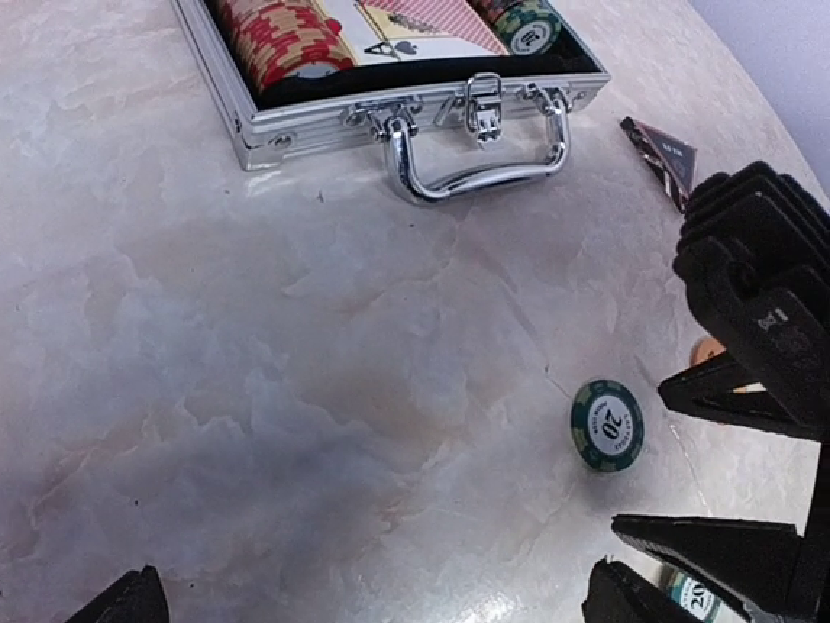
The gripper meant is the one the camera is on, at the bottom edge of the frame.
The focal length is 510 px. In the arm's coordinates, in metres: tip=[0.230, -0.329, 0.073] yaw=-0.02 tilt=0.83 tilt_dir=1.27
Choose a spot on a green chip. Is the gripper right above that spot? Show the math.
Green chip: pixel (606, 420)
Spot straight below the gripper: (314, 570)
Offset right in the picture ≈ 0.122 m
Offset up in the picture ≈ 0.051 m
Picture right, in the arm's axes = (cos(yaw), sin(yaw)) = (cos(-0.02), sin(-0.02)) = (1.000, -0.020)
Picture up, in the arm's axes = (-sin(yaw), cos(yaw)) = (0.020, 1.000)
Move = offset right × picture right + offset up × picture up = 0.122 × (1.000, -0.020) + 0.051 × (0.020, 1.000) = (0.123, 0.049) m
New position = tip + move = (0.230, -0.329) + (0.123, 0.049) = (0.353, -0.280) m
Distance to move = √(0.123² + 0.049²) = 0.132 m
Lined up (within 0.02 m)? 0.132 ≥ 0.02, so no
